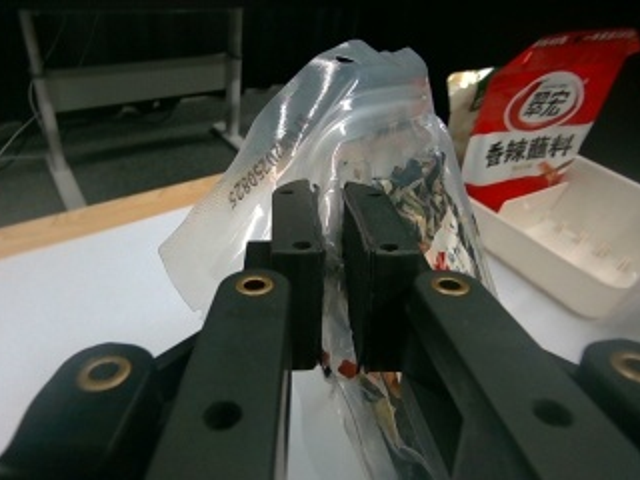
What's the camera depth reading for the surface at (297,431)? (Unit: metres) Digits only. 0.28
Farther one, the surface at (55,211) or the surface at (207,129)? surface at (207,129)
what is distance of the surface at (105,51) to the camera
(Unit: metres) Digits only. 1.79
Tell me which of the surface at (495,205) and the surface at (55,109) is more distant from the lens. surface at (55,109)
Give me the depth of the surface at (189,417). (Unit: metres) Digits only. 0.05
